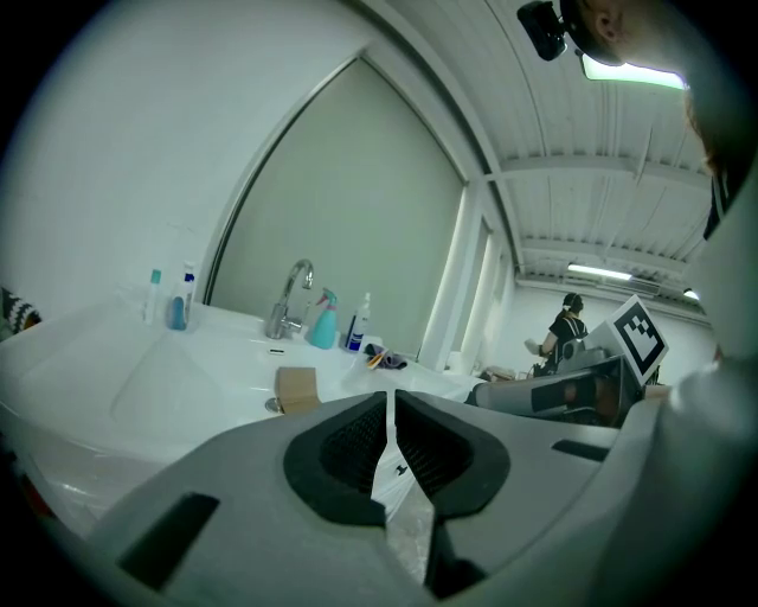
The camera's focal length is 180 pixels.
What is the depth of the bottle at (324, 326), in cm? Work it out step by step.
Actual size ≈ 19.7 cm
Opposite edges: (320, 348), (332, 292)
Size in the image = √((332 - 320)² + (348 - 292)²) = 57 px
Distance from the camera = focal length × actual size / size in the image = 180 × 19.7 / 57 = 62.2 cm
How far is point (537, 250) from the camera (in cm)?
247.7
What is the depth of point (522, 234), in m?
2.51
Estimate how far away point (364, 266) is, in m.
1.01
